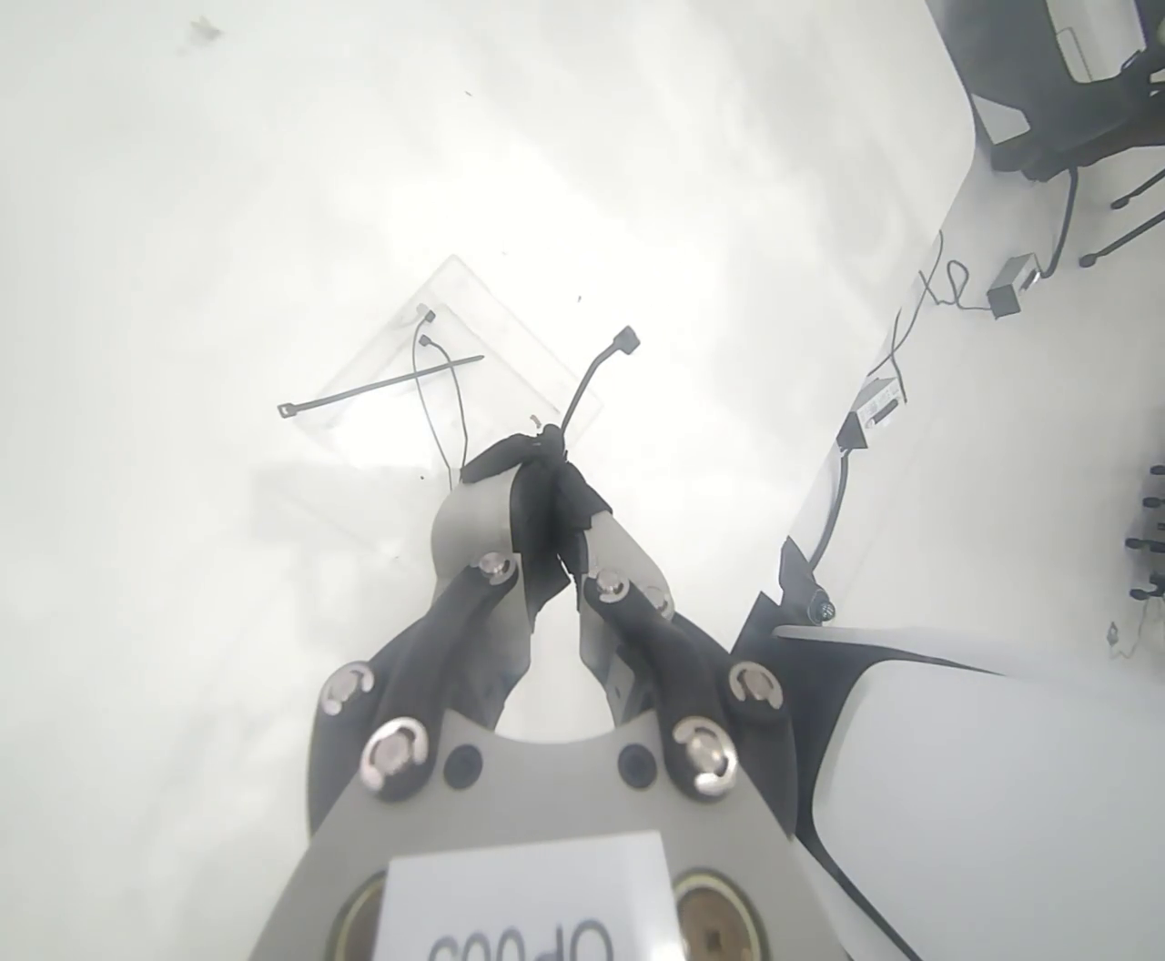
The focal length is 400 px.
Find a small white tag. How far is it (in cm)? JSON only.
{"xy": [588, 899], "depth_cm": 4.7}
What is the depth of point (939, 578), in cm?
157.8
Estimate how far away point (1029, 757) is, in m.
0.207
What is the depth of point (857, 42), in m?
0.325
